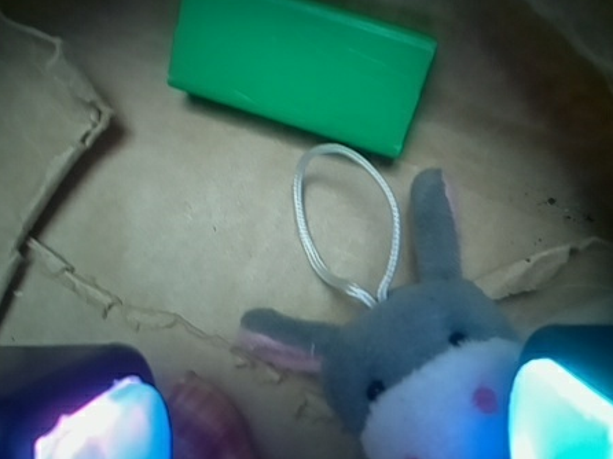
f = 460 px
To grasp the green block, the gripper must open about 2.8 cm.
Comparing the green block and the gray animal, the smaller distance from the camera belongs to the gray animal.
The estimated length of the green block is 5.9 cm.
